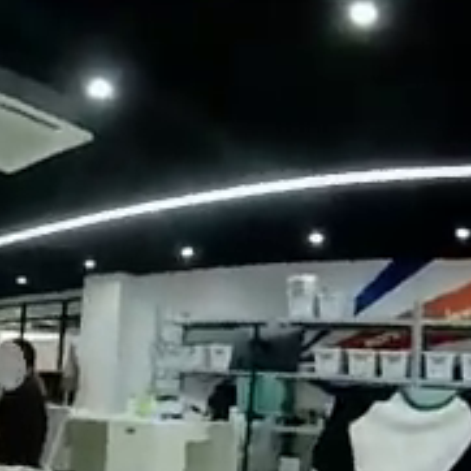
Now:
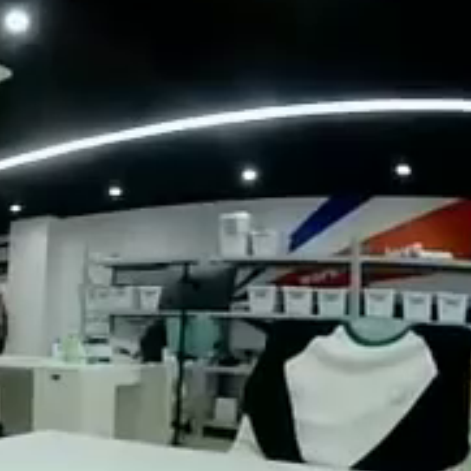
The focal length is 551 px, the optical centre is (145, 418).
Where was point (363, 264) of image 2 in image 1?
[424, 327]
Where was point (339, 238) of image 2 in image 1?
[402, 300]
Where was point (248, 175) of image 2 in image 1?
[315, 238]
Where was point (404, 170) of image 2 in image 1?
[464, 233]
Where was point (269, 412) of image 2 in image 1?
[334, 469]
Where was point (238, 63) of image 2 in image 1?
[305, 131]
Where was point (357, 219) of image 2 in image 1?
[419, 282]
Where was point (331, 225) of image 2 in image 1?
[394, 287]
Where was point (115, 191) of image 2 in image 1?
[187, 251]
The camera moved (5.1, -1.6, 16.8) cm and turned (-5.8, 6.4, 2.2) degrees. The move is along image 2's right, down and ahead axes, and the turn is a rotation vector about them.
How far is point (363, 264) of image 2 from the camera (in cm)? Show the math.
Same point in image 1: (424, 327)
Lens distortion: too large to triangulate
Depth ≈ 460.0 cm
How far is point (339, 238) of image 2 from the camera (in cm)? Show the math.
Same point in image 1: (402, 300)
Lens distortion: too large to triangulate
Depth ≈ 489.3 cm
